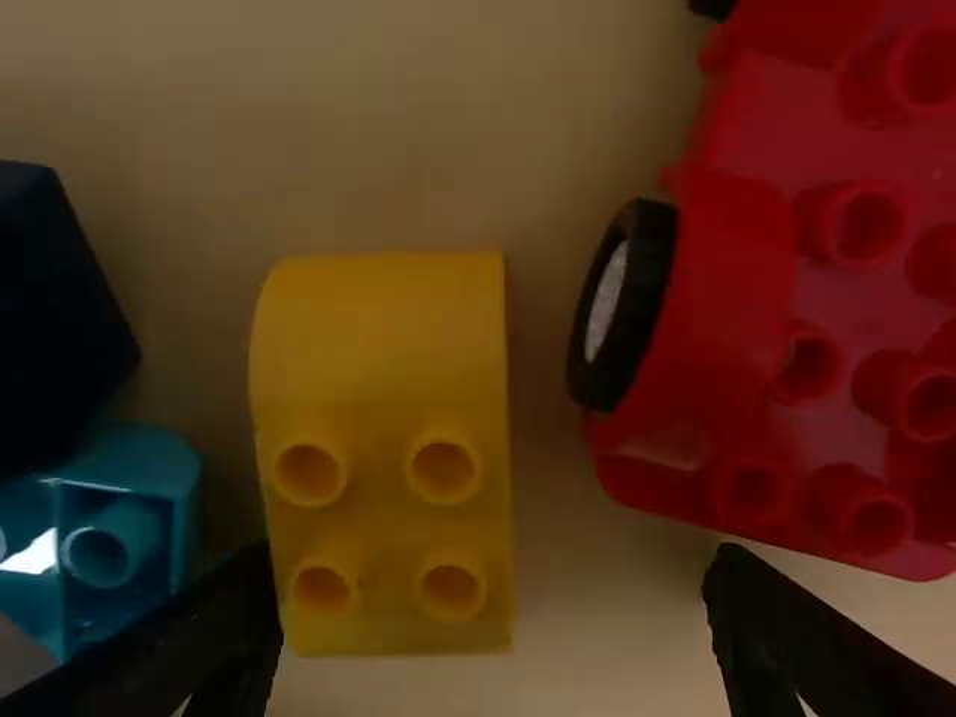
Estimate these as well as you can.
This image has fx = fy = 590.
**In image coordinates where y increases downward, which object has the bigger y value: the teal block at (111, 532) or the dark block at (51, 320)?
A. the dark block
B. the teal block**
B.

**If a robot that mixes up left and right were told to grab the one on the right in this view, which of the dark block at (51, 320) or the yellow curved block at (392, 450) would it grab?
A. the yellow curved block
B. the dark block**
B.

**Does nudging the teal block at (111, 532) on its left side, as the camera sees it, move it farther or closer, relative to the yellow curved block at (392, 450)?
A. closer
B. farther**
A.

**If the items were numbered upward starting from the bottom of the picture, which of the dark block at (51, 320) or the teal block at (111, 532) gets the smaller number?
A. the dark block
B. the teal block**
B.

